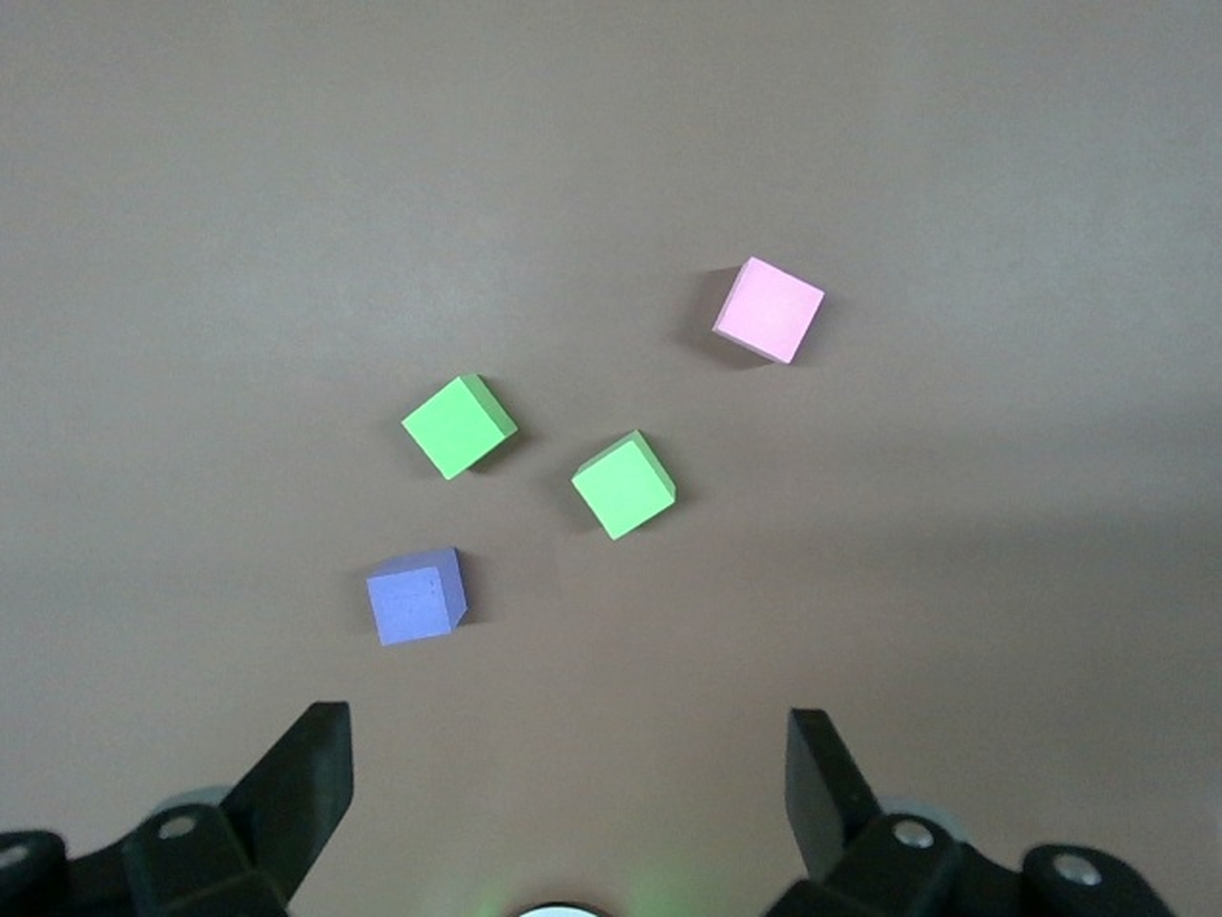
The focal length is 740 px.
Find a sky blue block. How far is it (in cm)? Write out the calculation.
Position in the image: (417, 597)
Endpoints: (370, 605), (462, 588)
Span in pixels = sqrt((462 - 370)**2 + (605 - 588)**2) = 94 px
Physical span ~ 7.9 cm
Distance = focal length * physical span / span in pixels = 740 * 7.9 / 94 = 62.2 cm
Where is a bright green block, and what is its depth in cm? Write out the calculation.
Position in the image: (625, 486)
Endpoints: (592, 508), (660, 462)
Span in pixels = sqrt((660 - 592)**2 + (508 - 462)**2) = 82 px
Physical span ~ 6.5 cm
Distance = focal length * physical span / span in pixels = 740 * 6.5 / 82 = 58.7 cm
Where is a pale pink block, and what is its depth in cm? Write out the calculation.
Position in the image: (770, 306)
Endpoints: (729, 292), (807, 330)
Span in pixels = sqrt((807 - 729)**2 + (330 - 292)**2) = 87 px
Physical span ~ 6.6 cm
Distance = focal length * physical span / span in pixels = 740 * 6.6 / 87 = 56.1 cm
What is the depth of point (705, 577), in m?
0.659
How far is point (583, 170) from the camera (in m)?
0.607
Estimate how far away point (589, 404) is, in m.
0.639
